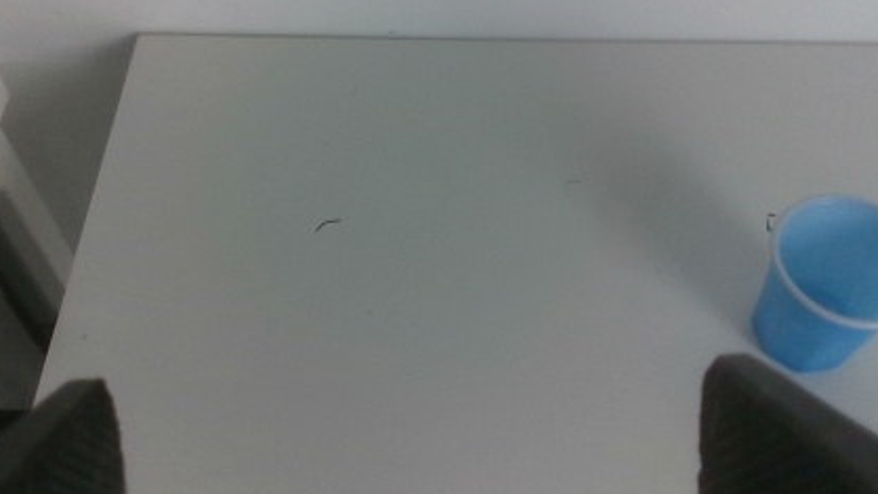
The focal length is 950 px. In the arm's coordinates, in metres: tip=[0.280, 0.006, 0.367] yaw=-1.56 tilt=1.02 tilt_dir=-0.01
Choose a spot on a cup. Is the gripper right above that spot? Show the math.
Cup: pixel (843, 280)
Going straight down, the gripper lands: below the image
Gap right in the image ≈ 0.231 m
Gap up in the image ≈ 0.205 m
Image right, in the arm's axes = (cos(yaw), sin(yaw)) = (cos(-1.56), sin(-1.56)) = (0.011, -1.000)
Image up, in the arm's axes = (-sin(yaw), cos(yaw)) = (1.000, 0.011)
Move = gap right × image right + gap up × image up = 0.231 × (0.011, -1.000) + 0.205 × (1.000, 0.011) = (0.208, -0.229) m
Target = tip + move = (0.280, 0.006) + (0.208, -0.229) = (0.488, -0.223) m
Length of the move = √(0.208² + (-0.229)²) = 0.309 m
Lined up (within 0.02 m)? 0.309 ≥ 0.02, so no
